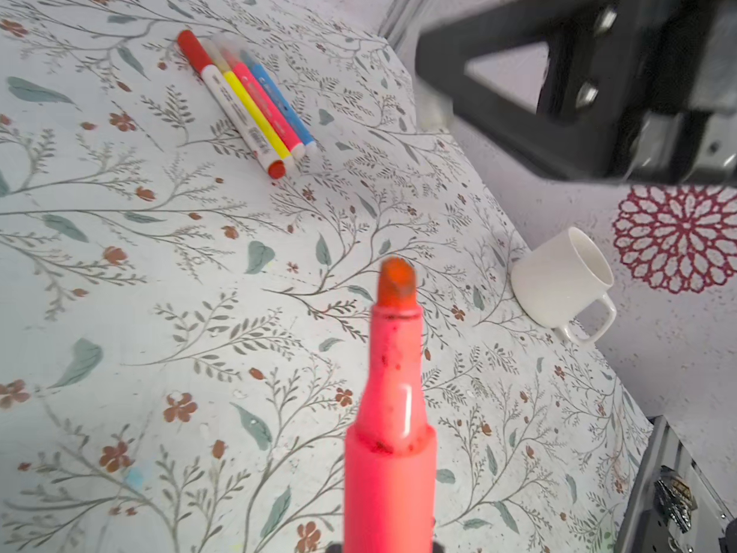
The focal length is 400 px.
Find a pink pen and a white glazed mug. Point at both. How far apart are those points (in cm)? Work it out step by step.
Pink pen: at (270, 111), depth ≈ 36.9 cm
White glazed mug: at (562, 277), depth ≈ 46.5 cm
Gap in the image plane ≈ 33.4 cm
Depth gap = 46.5 - 36.9 = 9.6 cm
Straight-line distance = √(gap in the image plane² + depth gap²) = √(33.4² + 9.6²) = 34.8 cm
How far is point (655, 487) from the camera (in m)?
0.468
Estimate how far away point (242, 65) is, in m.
0.380
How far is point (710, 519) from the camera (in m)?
0.536
